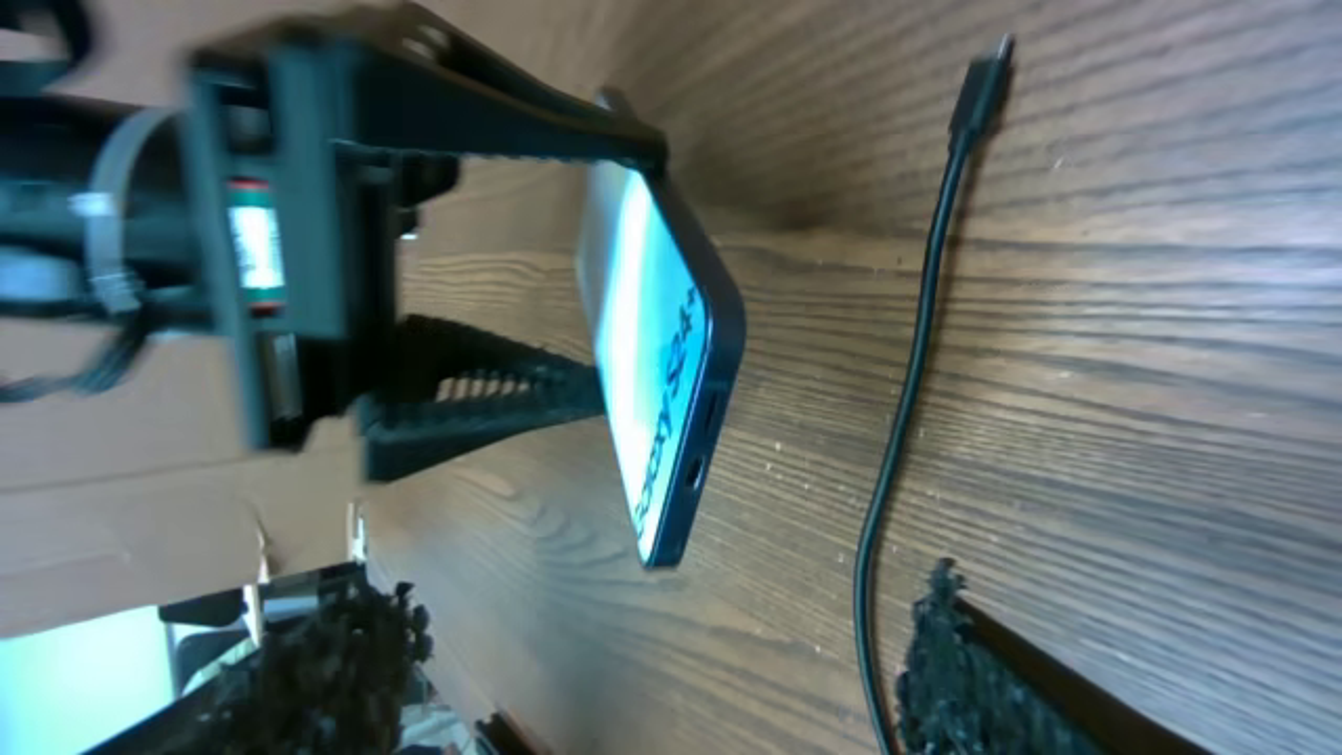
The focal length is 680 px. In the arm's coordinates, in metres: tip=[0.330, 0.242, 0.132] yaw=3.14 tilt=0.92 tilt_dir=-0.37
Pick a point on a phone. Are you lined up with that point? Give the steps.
Phone: at (663, 305)
Spot straight below the gripper: (1074, 457)
Offset right in the image ≈ -0.046 m
Offset up in the image ≈ 0.042 m
Image right, in the arm's axes = (cos(yaw), sin(yaw)) = (cos(3.14), sin(3.14)) = (-1.000, 0.002)
Image up, in the arm's axes = (-sin(yaw), cos(yaw)) = (-0.002, -1.000)
Move = offset right × image right + offset up × image up = -0.046 × (-1.000, 0.002) + 0.042 × (-0.002, -1.000) = (0.046, -0.042) m
New position = tip + move = (0.330, 0.242) + (0.046, -0.042) = (0.376, 0.200) m
Length of the move = √(0.046² + (-0.042)²) = 0.062 m
Lined up (within 0.02 m)? 0.062 ≥ 0.02, so no
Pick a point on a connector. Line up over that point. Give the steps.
Connector: at (990, 70)
Spot straight below the gripper: (1074, 457)
Offset right in the image ≈ -0.026 m
Offset up in the image ≈ 0.105 m
Image right, in the arm's axes = (cos(yaw), sin(yaw)) = (cos(3.14), sin(3.14)) = (-1.000, 0.002)
Image up, in the arm's axes = (-sin(yaw), cos(yaw)) = (-0.002, -1.000)
Move = offset right × image right + offset up × image up = -0.026 × (-1.000, 0.002) + 0.105 × (-0.002, -1.000) = (0.026, -0.105) m
New position = tip + move = (0.330, 0.242) + (0.026, -0.105) = (0.356, 0.137) m
Length of the move = √(0.026² + (-0.105)²) = 0.108 m
Lined up already (within 0.02 m)? 0.108 ≥ 0.02, so no
